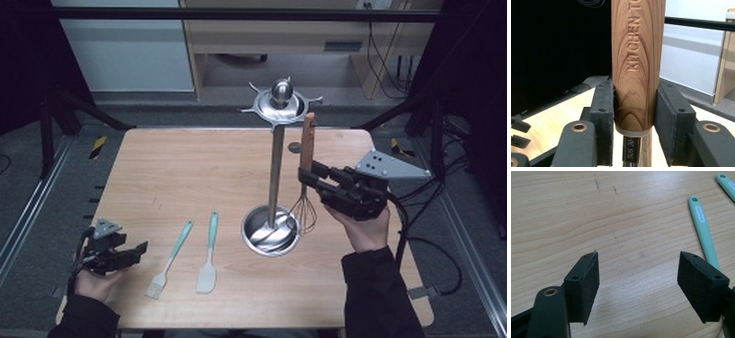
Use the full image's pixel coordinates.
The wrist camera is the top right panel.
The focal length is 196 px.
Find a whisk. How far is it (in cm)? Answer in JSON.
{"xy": [637, 52], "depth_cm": 8.9}
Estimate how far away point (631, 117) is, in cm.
9.8
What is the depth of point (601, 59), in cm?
187.1
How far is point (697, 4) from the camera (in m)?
1.39
